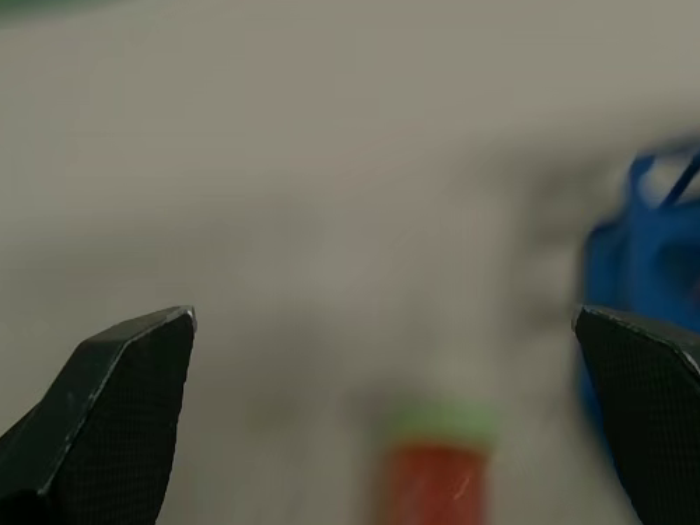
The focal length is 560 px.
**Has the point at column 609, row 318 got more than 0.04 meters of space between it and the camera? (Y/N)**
Y

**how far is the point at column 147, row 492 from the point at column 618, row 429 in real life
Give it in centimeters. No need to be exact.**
approximately 7 centimeters

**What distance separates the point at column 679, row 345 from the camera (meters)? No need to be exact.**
approximately 0.07 meters

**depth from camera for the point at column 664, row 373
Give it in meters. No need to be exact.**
approximately 0.07 meters

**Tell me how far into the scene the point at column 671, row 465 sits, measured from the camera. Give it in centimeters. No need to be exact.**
approximately 7 centimeters

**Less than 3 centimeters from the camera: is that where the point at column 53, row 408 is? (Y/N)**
N

